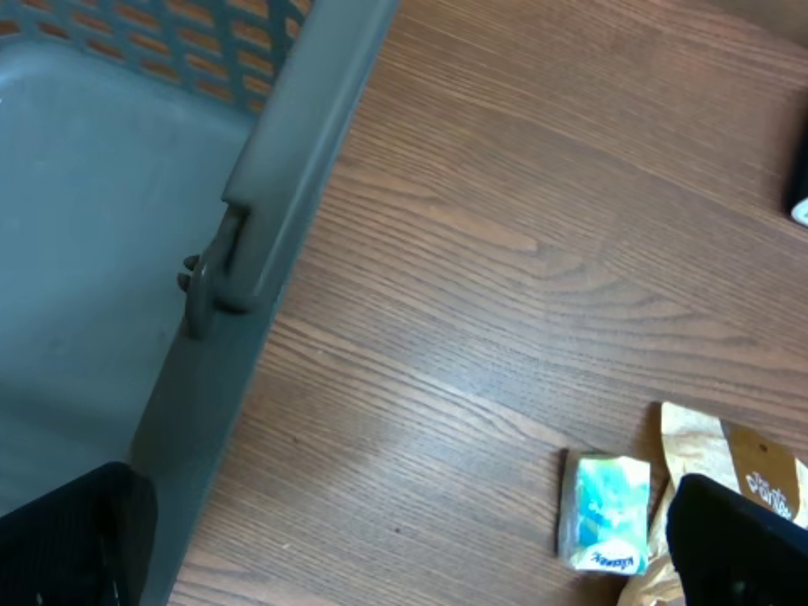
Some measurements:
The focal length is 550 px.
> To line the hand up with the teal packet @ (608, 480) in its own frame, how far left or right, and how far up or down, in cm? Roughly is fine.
13 centimetres to the right / 19 centimetres down
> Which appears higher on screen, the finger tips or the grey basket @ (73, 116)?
the grey basket @ (73, 116)
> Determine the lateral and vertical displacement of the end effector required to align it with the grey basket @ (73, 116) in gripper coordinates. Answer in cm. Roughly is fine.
21 centimetres to the left / 3 centimetres up
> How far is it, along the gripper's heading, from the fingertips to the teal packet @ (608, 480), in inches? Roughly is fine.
8 inches
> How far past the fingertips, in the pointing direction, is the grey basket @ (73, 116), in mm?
295 millimetres
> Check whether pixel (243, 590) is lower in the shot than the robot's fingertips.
yes
